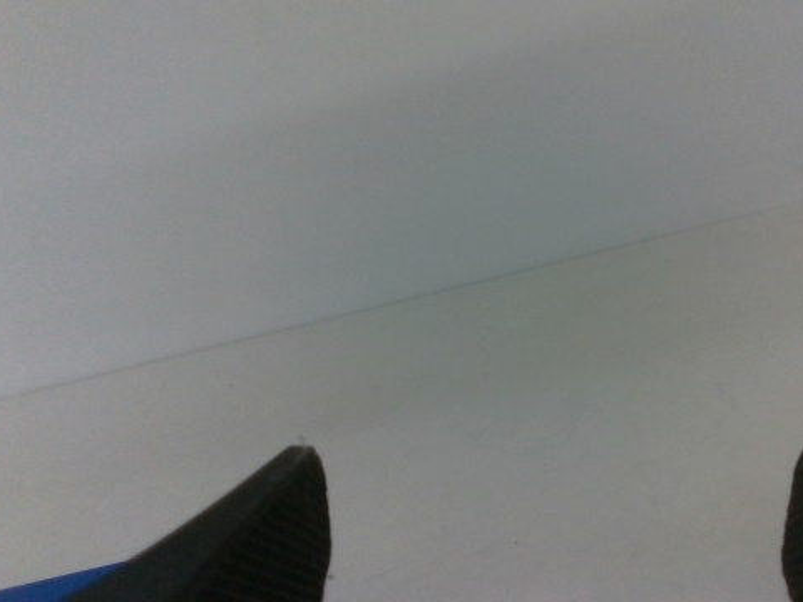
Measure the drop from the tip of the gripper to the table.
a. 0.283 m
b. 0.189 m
b
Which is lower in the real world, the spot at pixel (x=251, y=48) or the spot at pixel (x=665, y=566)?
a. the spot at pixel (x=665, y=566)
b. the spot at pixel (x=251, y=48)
a
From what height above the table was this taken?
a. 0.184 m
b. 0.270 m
b
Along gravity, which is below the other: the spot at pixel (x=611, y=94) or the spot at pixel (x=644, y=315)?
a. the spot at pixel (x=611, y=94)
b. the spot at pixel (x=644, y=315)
b
